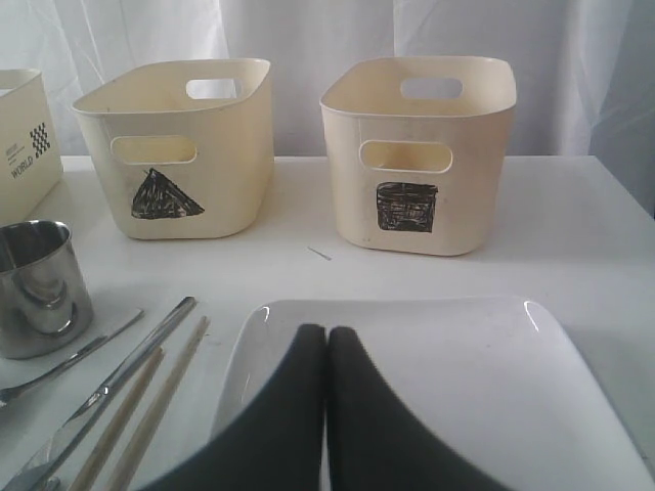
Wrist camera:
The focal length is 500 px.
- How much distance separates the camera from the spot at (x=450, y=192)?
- 475 mm
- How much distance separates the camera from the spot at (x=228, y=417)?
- 344 mm
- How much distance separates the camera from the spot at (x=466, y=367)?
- 379 mm
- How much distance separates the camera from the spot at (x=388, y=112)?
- 671 mm
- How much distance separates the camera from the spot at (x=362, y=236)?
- 530 mm
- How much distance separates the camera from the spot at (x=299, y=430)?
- 73 mm
